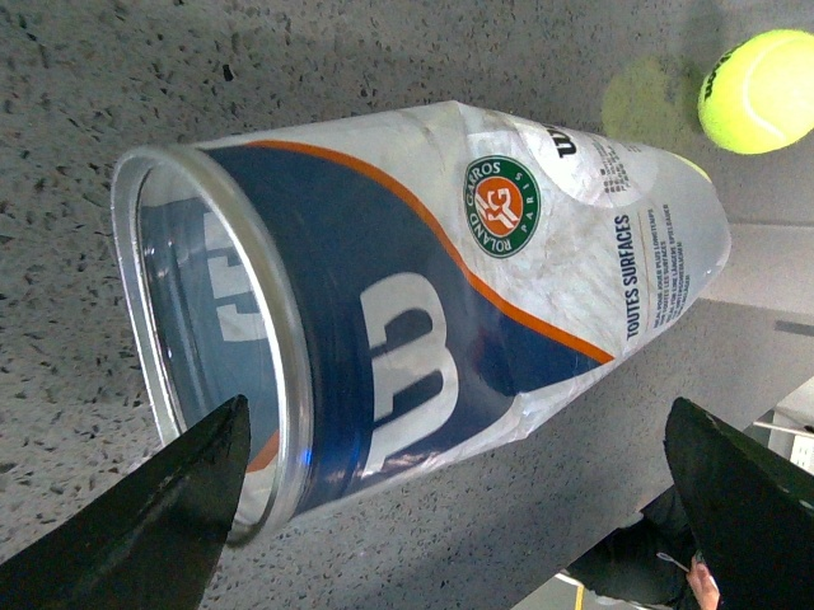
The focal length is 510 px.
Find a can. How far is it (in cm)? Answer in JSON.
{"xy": [411, 280], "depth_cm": 10.3}
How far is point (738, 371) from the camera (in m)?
0.505
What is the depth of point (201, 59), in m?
0.127
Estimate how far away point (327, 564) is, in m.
0.182
